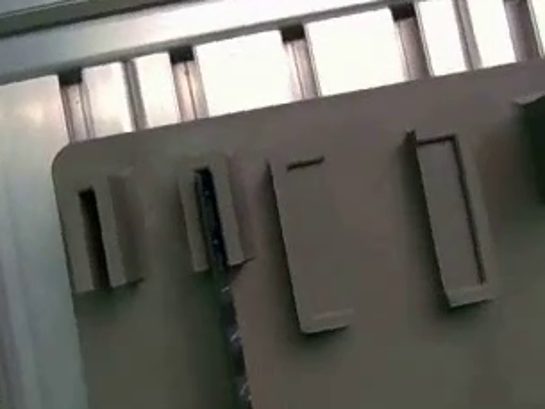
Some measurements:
Check whether the distance from the camera to the surface at (41,52) exceeds 0.2 m. Return a boolean.
true
how far away is the surface at (447,233) from the camera in this shot
[m] Just the number.
0.227
Camera-to-surface at (29,356) range? [m] Just the number.
0.240
Is the surface at (340,340) less than 0.6 m from the camera? Return a boolean.
true
Need depth of the surface at (343,238) from the camera. [m] Just the number.
0.236
What is the Euclidean distance between the surface at (50,91) and the surface at (29,356)? [m] Just the number.
0.091
How far is the surface at (50,91) from where the picture was taken? [m] Just the number.
0.243
How far is the surface at (9,140) away from the surface at (343,238)? [m] Just the number.
0.119
